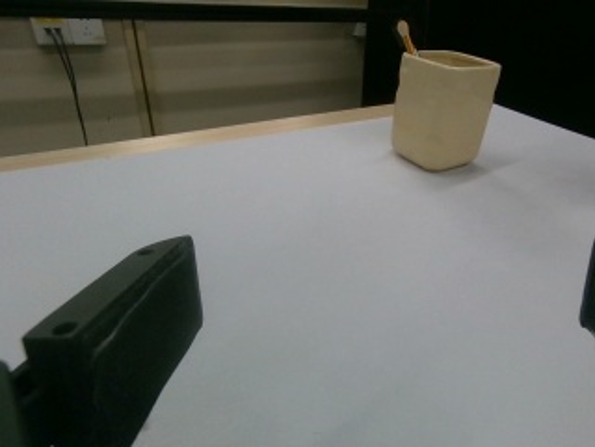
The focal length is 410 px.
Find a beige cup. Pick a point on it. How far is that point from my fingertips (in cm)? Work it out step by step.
Where the fingertips would meet: pixel (384, 251), depth ≈ 11.4 cm
Beige cup: pixel (447, 79), depth ≈ 38.2 cm
Ahead = object depth - fingertip depth = 38.2 - 11.4 = 26.8 cm
Right of the fingertips ≈ 8.2 cm
Down from the fingertips ≈ -14.5 cm
Straight-line distance = √(ahead² + right² + down²) = √(26.8² + 8.2² + (-14.5)²) = 31.6 cm
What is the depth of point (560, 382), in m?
0.220
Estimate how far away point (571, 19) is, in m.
0.935
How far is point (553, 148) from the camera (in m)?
0.540
